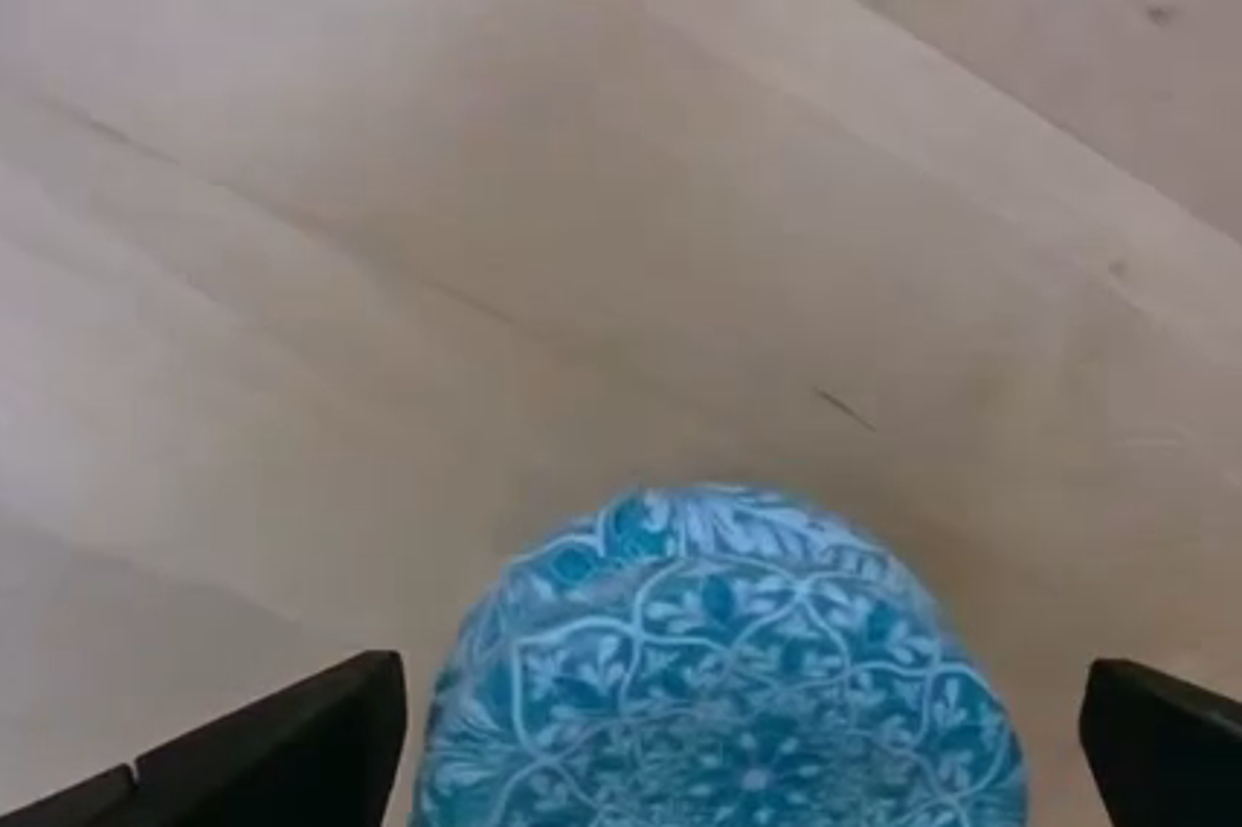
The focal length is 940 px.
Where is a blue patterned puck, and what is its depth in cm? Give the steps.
Pixel: (715, 770)
Opposite edges: (422, 764), (1022, 764)
Size in the image = 1022 − 422 = 600 px
Actual size ≈ 5.8 cm
Depth = focal length × actual size / size in the image = 940 × 5.8 / 600 = 9.1 cm
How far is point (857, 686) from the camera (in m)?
0.086
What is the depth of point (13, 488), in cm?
11.0
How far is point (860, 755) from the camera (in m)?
0.088
